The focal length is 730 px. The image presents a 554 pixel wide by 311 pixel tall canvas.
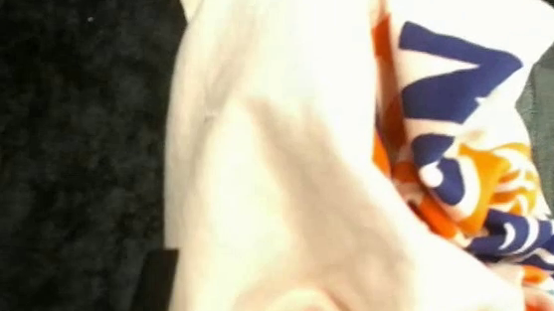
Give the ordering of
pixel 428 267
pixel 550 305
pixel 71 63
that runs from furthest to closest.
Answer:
1. pixel 71 63
2. pixel 550 305
3. pixel 428 267

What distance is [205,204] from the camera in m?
0.202

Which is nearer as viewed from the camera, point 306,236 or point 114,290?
point 306,236

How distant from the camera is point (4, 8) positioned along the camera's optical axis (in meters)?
0.234

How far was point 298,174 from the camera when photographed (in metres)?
0.201

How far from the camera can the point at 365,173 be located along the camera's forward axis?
0.197 metres

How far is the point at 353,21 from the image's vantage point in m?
0.210

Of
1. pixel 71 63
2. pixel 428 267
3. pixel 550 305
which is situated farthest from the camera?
pixel 71 63

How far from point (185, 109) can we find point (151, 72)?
4.1 centimetres

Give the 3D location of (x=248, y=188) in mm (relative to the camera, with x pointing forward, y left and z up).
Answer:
(202, 8, -9)

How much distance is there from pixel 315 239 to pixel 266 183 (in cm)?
2.1

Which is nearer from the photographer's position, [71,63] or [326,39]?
[326,39]

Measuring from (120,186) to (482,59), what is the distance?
120 mm

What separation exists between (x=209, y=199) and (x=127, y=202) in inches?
1.85

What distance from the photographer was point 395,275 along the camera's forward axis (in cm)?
19.7

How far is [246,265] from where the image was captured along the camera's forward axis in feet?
0.665

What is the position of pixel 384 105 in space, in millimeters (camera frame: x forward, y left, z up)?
(235, -34, 16)

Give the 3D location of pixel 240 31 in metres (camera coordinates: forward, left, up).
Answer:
(0.214, 0.011, 0.036)

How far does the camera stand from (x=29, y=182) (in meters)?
0.225

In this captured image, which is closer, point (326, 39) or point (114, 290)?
point (326, 39)

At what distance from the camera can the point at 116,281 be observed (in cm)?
22.9

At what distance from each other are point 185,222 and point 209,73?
1.79 inches

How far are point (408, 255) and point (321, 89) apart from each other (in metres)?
0.050
